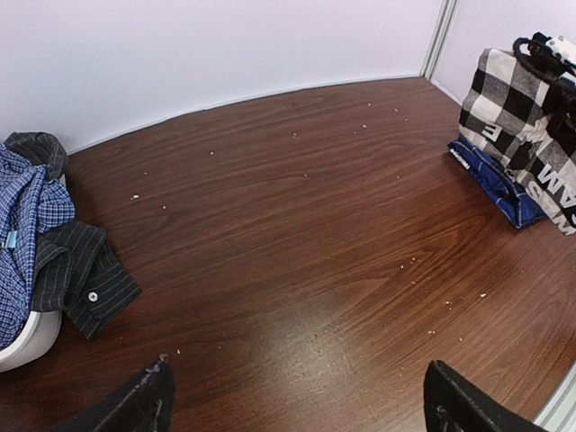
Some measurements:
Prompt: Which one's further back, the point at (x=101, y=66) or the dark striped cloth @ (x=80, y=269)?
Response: The point at (x=101, y=66).

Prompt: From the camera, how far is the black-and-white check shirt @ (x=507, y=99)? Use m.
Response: About 0.303 meters.

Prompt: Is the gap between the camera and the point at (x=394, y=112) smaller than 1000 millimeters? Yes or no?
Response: Yes.

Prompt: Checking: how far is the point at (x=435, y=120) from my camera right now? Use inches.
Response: About 22.8 inches.

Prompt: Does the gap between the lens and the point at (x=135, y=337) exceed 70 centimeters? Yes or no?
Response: No.

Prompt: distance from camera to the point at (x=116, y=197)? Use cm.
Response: About 39.7 centimeters.

